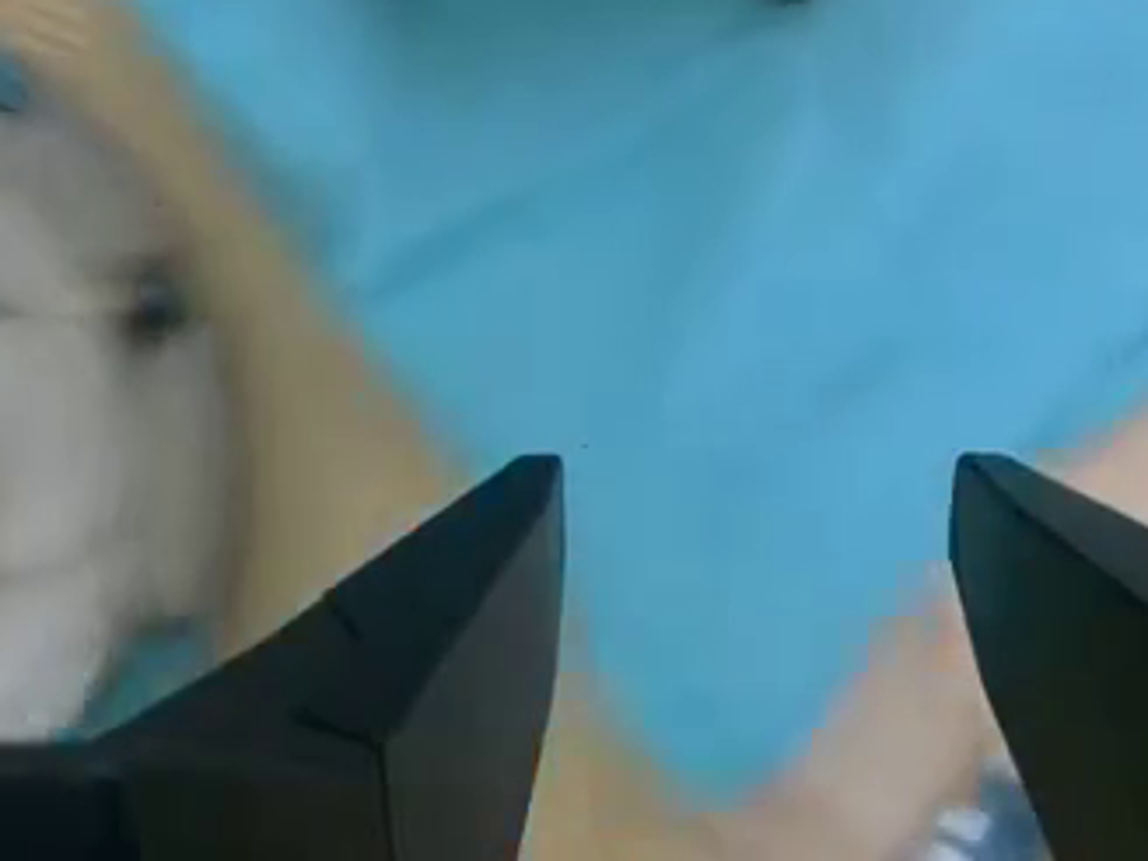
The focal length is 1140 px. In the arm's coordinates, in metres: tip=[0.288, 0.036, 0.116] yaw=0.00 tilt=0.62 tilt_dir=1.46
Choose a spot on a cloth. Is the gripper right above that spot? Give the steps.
Cloth: pixel (750, 246)
Spot straight below the gripper: (652, 551)
Error right in the picture: about 0.022 m
Error up in the picture: about 0.067 m
Picture right, in the arm's axes = (cos(yaw), sin(yaw)) = (cos(0.00), sin(0.00)) = (1.000, 0.000)
Picture up, in the arm's axes = (-sin(yaw), cos(yaw)) = (0.000, 1.000)
Move = error right * picture right + error up * picture up = 0.022 * (1.000, 0.000) + 0.067 * (0.000, 1.000) = (0.022, 0.067) m
Target = tip + move = (0.288, 0.036) + (0.022, 0.067) = (0.310, 0.103) m
Length of the move = sqrt(0.022^2 + 0.067^2) = 0.071 m
Lined up (within 0.02 m)? 0.071 >= 0.02, so no
